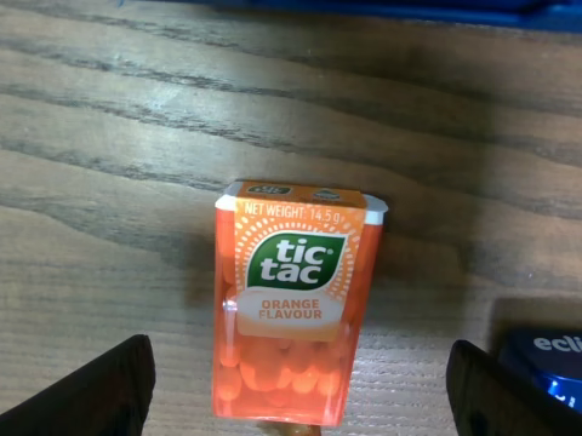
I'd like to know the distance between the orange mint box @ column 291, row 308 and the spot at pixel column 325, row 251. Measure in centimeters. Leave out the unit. 1.7
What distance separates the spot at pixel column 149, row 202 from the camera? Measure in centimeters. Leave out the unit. 10.3
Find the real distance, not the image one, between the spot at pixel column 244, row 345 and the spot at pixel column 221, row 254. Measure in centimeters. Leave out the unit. 2.5
